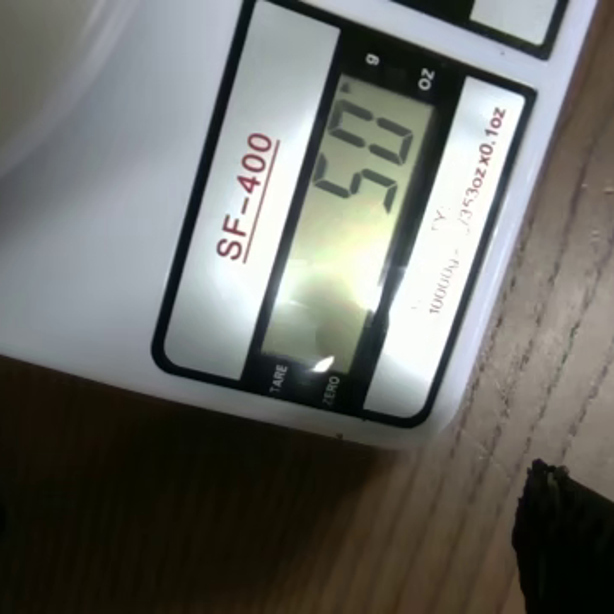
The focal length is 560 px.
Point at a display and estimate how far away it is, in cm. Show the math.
Position in the image: (376, 125)
Edges: (307, 364), (387, 91)
Size in pixels = sqrt((387 - 307)^2 + (364 - 91)^2) = 284 px
Physical size: about 5.2 cm
Depth = focal length * physical size / size in pixels = 560 * 5.2 / 284 = 10.3 cm
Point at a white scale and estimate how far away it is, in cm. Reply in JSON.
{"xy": [232, 254], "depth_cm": 9.9}
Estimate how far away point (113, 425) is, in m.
0.125
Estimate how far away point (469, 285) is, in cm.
10.7
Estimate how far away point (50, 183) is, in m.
0.094
